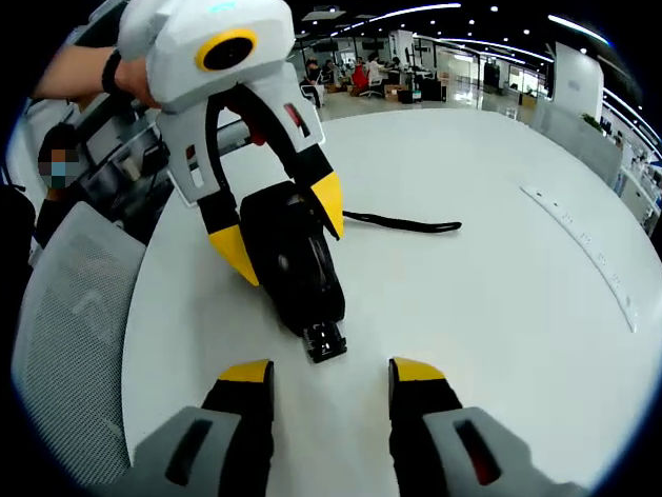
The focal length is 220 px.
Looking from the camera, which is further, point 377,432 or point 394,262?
point 394,262

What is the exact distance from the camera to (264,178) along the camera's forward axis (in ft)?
1.09

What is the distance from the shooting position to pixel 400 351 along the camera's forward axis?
5.30 inches

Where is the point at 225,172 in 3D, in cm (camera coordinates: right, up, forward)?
(-21.0, 15.4, 39.2)

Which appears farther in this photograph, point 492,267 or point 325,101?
point 325,101

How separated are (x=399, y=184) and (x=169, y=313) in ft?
1.01

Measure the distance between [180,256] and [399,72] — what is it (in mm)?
5011

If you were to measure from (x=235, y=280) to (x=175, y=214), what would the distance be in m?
0.24

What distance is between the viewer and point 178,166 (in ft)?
0.34

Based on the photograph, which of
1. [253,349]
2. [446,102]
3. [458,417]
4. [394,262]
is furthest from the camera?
[446,102]

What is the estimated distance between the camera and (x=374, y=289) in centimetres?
17.2

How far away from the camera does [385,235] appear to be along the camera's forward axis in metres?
0.21

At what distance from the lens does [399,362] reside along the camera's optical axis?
0.309 feet

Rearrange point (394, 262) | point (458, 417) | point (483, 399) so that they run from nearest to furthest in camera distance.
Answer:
1. point (458, 417)
2. point (483, 399)
3. point (394, 262)

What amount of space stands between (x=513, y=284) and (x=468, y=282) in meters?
0.05

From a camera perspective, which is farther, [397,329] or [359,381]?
[397,329]

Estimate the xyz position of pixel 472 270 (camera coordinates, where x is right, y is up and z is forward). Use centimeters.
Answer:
(12.4, -1.8, 16.7)

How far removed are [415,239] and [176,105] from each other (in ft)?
0.71

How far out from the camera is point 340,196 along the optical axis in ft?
0.51

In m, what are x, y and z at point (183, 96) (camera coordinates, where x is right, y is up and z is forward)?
(-0.079, 0.083, 0.078)

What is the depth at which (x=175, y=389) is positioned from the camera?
126 millimetres

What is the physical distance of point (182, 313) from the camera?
0.588ft

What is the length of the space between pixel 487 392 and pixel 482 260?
0.386ft
